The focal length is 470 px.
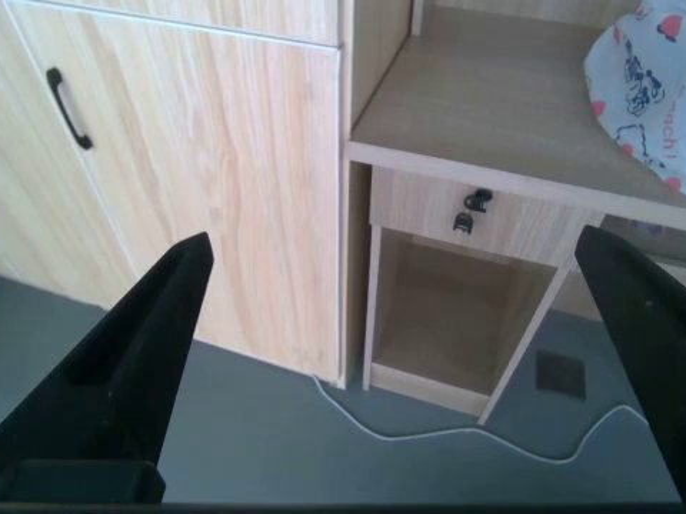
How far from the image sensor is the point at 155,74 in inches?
21.87

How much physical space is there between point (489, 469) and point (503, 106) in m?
0.694

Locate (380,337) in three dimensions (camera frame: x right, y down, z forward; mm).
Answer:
(77, 166, 945)

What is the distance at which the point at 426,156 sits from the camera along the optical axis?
523 millimetres

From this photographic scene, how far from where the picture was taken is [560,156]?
20.71 inches

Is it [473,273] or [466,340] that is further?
[473,273]

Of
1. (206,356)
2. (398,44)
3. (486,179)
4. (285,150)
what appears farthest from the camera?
(206,356)

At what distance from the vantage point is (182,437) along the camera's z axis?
3.056 ft

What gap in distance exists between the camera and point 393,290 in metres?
0.962

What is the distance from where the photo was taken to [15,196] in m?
0.824

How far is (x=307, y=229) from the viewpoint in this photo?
26.09 inches

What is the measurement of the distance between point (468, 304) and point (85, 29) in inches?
32.43

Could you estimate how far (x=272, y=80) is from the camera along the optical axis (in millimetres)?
516

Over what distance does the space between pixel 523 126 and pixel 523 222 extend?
0.383ft

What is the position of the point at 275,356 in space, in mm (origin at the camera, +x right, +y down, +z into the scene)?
(-138, 203, 944)

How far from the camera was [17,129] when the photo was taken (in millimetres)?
695

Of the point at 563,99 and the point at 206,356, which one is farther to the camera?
the point at 206,356

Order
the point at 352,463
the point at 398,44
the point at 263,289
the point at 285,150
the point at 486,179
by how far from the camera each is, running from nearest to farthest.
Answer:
the point at 486,179
the point at 285,150
the point at 398,44
the point at 263,289
the point at 352,463

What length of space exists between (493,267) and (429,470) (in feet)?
1.514

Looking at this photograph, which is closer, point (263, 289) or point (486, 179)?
point (486, 179)

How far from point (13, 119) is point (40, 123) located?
0.050 m

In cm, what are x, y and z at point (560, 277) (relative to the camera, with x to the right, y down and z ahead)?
(29.3, 2.9, 62.2)

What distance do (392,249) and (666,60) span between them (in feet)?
1.434
